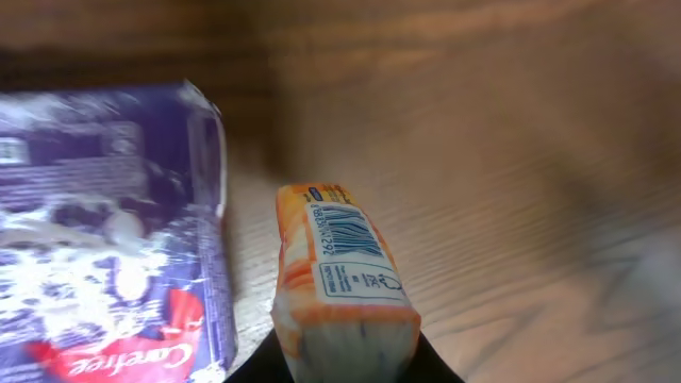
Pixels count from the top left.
### Say the depth of pixel (6, 264). A rough figure will do.
Roughly 11 centimetres from the viewpoint.

### What depth would a depth sensor at the camera report for the orange snack pack? A rough figure will do. If something is missing from the image, reply "None".
Maybe 8 centimetres.

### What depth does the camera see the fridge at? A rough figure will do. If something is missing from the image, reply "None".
None

### How far into the scene is pixel (397, 152), counting from the camera? A rough figure will do.
Pixel (397, 152) sits about 20 centimetres away.

